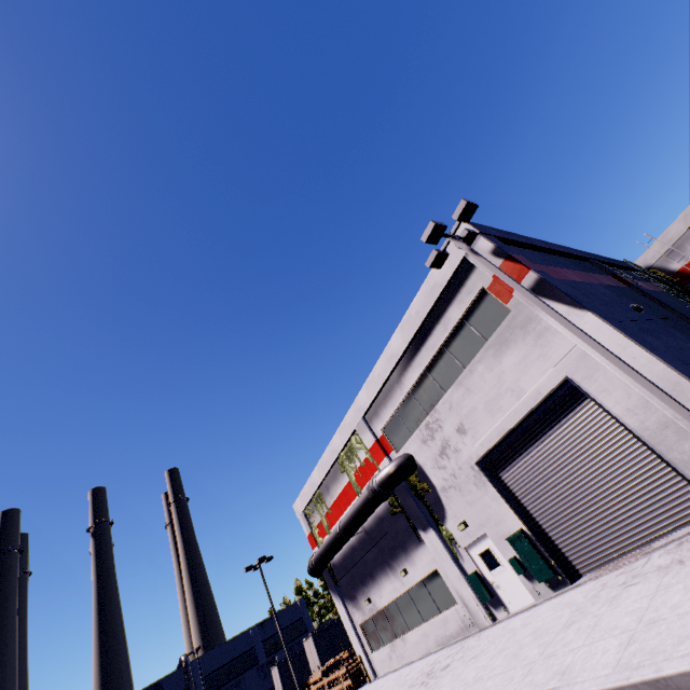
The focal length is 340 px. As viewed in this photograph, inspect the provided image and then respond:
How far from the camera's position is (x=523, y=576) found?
12.4 meters

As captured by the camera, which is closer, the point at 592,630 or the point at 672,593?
the point at 672,593

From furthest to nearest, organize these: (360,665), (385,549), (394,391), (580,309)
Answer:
1. (360,665)
2. (385,549)
3. (394,391)
4. (580,309)

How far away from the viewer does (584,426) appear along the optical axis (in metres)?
10.8

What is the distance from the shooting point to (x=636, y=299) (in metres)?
16.1

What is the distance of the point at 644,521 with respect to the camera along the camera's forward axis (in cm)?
981

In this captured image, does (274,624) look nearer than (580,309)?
No

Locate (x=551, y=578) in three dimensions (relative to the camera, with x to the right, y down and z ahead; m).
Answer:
(6.98, 7.89, 11.66)

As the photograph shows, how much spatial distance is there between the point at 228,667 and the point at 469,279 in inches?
2396

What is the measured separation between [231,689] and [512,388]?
50.7 metres

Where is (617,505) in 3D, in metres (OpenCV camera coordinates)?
(8.12, 4.78, 10.30)

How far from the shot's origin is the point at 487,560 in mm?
13641

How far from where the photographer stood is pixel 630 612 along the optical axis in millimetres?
6559

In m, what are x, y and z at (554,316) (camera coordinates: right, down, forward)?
(5.67, -0.77, 9.33)

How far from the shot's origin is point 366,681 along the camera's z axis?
20.8m

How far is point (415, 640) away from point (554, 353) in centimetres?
1584

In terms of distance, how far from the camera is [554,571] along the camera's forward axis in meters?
11.5

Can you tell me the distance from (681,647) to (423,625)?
49.6ft

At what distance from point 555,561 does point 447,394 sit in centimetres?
655

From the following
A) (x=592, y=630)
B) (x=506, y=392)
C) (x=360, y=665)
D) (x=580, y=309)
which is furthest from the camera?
(x=360, y=665)

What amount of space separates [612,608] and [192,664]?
59.1 meters

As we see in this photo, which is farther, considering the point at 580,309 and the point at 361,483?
the point at 361,483

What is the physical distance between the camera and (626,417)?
9734 mm
